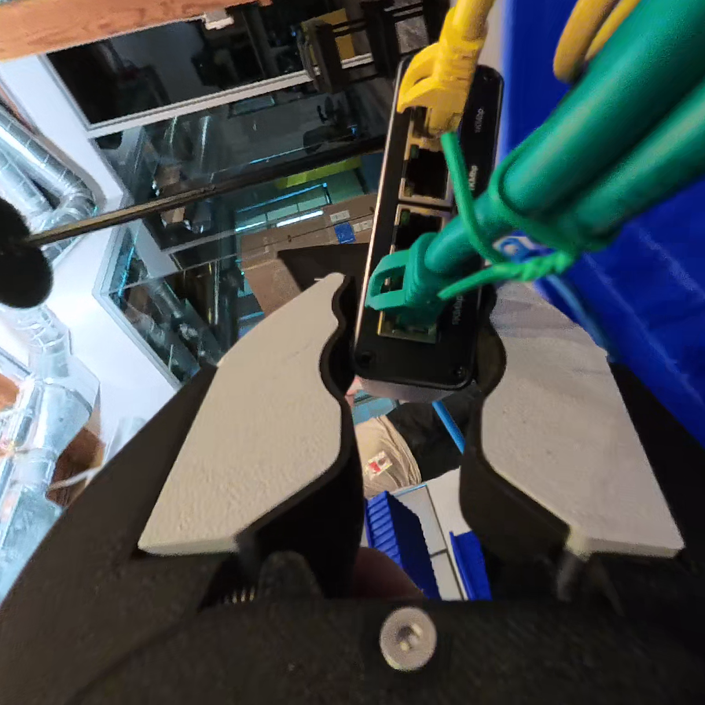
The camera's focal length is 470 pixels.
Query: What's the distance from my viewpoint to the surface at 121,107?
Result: I'd estimate 3.73 meters.
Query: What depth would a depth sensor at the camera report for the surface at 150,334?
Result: Around 4.46 meters.
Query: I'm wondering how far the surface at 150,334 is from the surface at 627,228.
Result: Somewhere around 4.67 meters.
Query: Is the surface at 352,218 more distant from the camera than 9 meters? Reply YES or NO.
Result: NO
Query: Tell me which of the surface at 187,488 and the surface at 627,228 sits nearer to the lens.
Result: Going with the surface at 187,488.
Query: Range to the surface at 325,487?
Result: Its depth is about 0.07 meters.
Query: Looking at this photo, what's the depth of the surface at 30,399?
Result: The depth is 2.96 meters.
